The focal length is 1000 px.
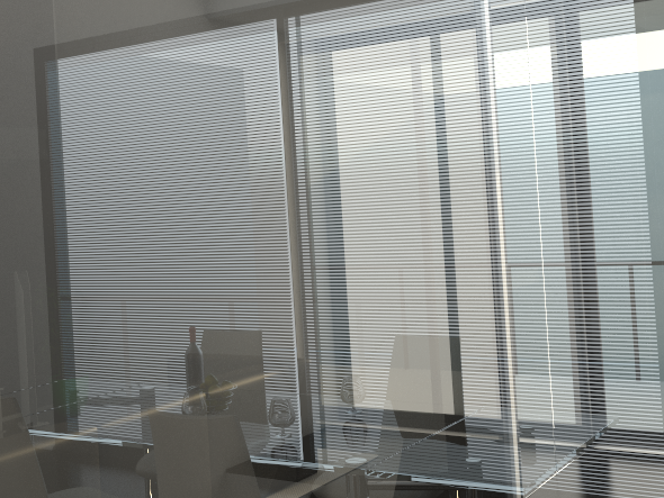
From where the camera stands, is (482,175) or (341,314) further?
(341,314)

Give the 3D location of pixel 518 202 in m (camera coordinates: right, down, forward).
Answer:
(0.27, -0.07, 1.46)

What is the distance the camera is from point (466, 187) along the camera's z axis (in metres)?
1.49

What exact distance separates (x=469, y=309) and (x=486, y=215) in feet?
0.47

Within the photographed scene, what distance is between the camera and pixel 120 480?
6.23 feet

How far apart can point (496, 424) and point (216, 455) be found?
1.74ft

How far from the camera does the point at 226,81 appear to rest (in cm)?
170

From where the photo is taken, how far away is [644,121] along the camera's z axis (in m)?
1.36

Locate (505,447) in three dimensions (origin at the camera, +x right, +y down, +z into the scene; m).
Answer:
(0.25, 0.29, 1.50)

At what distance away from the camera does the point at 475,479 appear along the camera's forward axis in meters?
1.52

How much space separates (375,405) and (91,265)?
643mm

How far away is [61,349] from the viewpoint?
1.96 metres

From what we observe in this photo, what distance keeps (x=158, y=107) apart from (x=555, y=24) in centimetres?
74

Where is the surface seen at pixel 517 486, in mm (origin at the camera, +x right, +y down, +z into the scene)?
(265, 341, 1493)

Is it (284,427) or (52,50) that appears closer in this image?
(284,427)

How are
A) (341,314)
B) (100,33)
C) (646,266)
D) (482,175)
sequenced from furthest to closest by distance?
(100,33), (341,314), (482,175), (646,266)

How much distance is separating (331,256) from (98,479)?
693 mm

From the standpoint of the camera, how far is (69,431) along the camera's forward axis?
1962mm

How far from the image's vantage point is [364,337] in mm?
1603

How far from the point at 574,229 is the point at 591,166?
0.09 meters

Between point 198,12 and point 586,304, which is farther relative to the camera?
point 198,12

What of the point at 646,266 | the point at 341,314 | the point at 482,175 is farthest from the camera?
the point at 341,314

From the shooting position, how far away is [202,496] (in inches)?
70.8
